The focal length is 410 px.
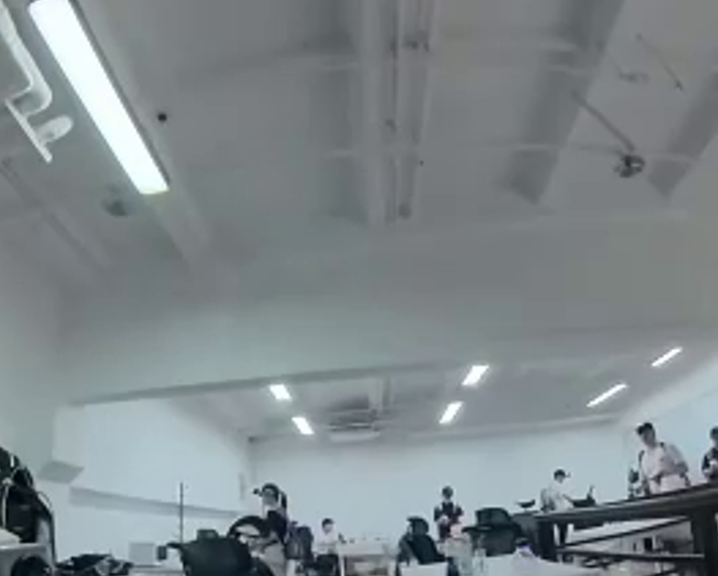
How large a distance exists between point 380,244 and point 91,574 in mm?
3134

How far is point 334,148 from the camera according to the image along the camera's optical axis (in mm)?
2827

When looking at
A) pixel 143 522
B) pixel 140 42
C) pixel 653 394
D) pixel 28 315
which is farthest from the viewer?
pixel 653 394

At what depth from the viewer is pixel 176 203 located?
2.704 m

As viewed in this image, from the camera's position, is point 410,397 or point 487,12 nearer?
point 487,12

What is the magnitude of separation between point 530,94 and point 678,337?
2295 millimetres

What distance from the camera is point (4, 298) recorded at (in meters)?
2.366

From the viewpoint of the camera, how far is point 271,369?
278.4 cm

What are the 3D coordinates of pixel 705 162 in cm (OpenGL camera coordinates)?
(301.0, 126.6, -302.2)

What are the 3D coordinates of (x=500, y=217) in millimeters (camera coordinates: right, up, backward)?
(1171, 616, -3371)

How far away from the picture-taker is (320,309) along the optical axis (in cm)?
300.0

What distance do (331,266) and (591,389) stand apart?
12.493ft

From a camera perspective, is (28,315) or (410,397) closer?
(28,315)

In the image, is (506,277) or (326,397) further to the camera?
(326,397)

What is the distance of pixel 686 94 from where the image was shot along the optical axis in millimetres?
2608

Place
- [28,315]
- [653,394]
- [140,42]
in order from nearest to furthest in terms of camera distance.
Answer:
[140,42] < [28,315] < [653,394]

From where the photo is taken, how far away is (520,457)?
4644 mm

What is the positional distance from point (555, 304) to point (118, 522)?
14.525 ft

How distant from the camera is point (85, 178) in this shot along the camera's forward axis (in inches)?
97.59

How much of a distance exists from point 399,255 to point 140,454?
10.868 ft

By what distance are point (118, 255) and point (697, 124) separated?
4886mm

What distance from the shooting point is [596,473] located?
4.479 m

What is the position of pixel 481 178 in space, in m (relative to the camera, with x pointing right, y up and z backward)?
(0.972, 0.896, -3.265)
